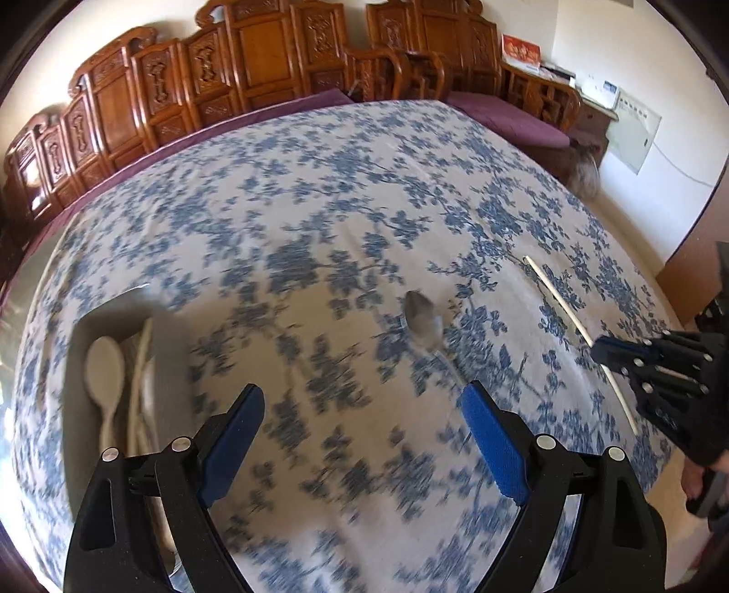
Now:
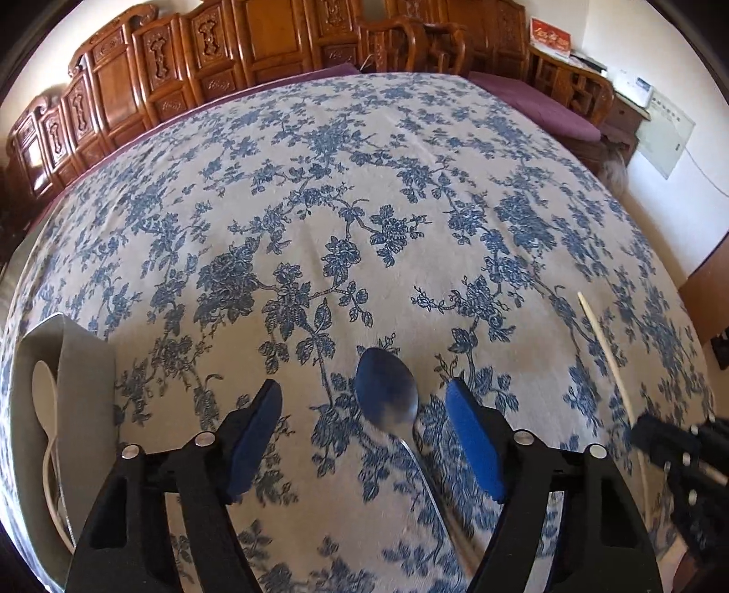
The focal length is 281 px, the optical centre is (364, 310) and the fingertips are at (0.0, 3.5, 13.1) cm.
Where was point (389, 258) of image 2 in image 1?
[408, 244]
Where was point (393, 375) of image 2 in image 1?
[424, 309]
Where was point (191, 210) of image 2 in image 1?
[242, 216]
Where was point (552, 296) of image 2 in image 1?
[521, 263]
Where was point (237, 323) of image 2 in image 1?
[307, 289]
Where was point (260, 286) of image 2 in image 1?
[320, 265]
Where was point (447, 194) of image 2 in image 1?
[441, 201]
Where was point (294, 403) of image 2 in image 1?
[359, 335]
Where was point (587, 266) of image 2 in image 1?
[547, 244]
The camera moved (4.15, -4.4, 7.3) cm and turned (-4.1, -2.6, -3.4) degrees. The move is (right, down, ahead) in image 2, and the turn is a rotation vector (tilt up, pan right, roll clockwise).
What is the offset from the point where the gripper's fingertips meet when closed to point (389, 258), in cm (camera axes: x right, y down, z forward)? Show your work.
In image 1: (408, 244)
Lens distortion: small
Corrected for the turn = (408, 244) rotated by (4.1, 2.6, 3.4) degrees = (427, 225)
Parallax in x = 427 - 389 = 38 px
Pixels from centre = 427 - 364 = 63 px
Depth = (focal length · move right - pixels from centre · move ahead) / parallax = (281 · 4.15 - 63 · 7.3) / 38 = (1166.15 - 459.9) / 38 = 706.25 / 38 = 18.6 cm
Right of the camera = (x - centre x) · depth / focal length = (389 - 364) · 18.6 / 281 = 1.7 cm
Down from the camera = (y - centre y) · depth / focal length = (258 - 310) · 18.6 / 281 = -3.4 cm
From the fingertips = (right, down, depth) - fingertips = (1.7, -3.4, 18.6) - (0.0, 3.5, 13.1) = (1.7, -6.9, 5.5) cm
Between the fingers? no
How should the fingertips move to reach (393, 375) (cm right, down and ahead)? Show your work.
In image 1: (424, 309)
Lens distortion: small
Corrected for the turn = (424, 309) rotated by (4.1, 2.6, 3.4) degrees = (438, 293)
Parallax in y = 293 - 375 = -82 px
Pixels from centre = 293 - 310 = -17 px
Depth = (focal length · move down - pixels from centre · move ahead) / parallax = (281 · (-4.4) - (-17) · 7.3) / (-82) = (-1236.4 - (-124.1)) / (-82) = -1112.3 / (-82) = 13.6 cm
Right of the camera ≈ 1.5 cm
Down from the camera ≈ 3.3 cm
From the fingertips = (right, down, depth) - fingertips = (1.5, 3.3, 13.6) - (0.0, 3.5, 13.1) = (1.5, -0.2, 0.5) cm
Between the fingers? maybe
